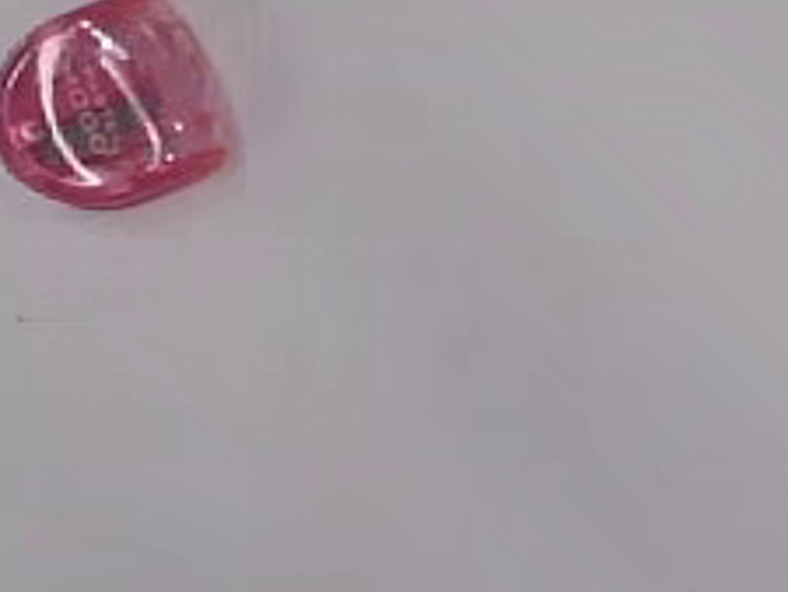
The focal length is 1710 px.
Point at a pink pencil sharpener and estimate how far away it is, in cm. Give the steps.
Position in the image: (110, 117)
Edges: (68, 14), (143, 202)
Span in pixels = √((143 − 68)² + (202 − 14)²) = 202 px
Physical span ≈ 3.7 cm
Depth = focal length × physical span ÷ span in pixels = 1710 × 3.7 ÷ 202 = 31.3 cm
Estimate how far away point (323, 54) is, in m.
0.335
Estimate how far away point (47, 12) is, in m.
0.334
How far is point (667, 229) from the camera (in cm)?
33.6
